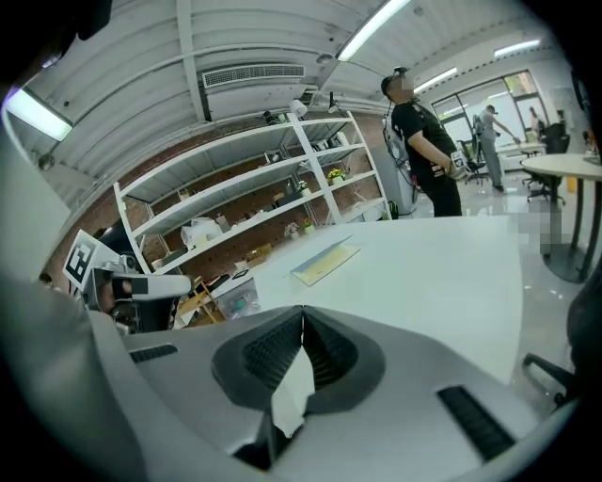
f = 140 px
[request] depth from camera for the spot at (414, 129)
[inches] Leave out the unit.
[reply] 24.3
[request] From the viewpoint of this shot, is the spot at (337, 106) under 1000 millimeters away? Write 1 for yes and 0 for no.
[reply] 0
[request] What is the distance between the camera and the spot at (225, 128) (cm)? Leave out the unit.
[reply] 160.9
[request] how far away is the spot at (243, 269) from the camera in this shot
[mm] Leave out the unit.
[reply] 1400
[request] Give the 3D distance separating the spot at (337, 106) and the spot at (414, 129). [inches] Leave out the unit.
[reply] 65.1
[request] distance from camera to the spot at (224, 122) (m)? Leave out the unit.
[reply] 1.493
